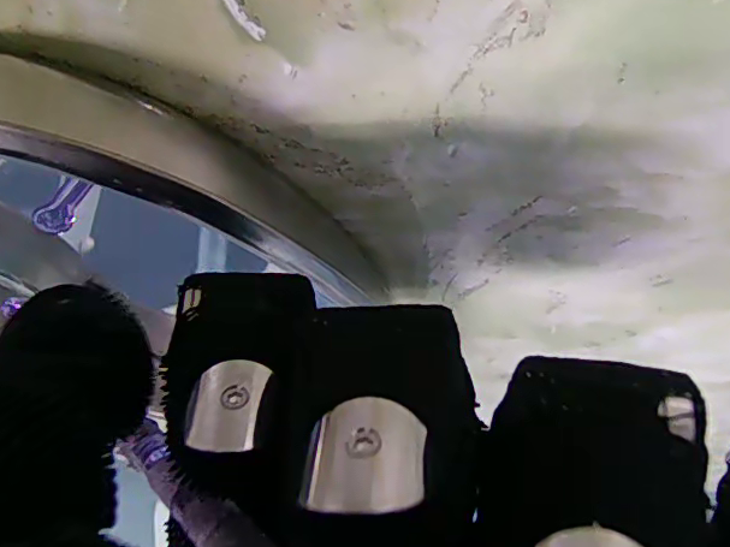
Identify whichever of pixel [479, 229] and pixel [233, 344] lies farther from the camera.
My answer is pixel [479, 229].

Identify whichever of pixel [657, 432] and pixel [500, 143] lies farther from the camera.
My answer is pixel [500, 143].

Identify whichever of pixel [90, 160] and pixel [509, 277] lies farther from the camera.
My answer is pixel [509, 277].

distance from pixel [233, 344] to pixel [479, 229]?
Estimated: 2.5 in.

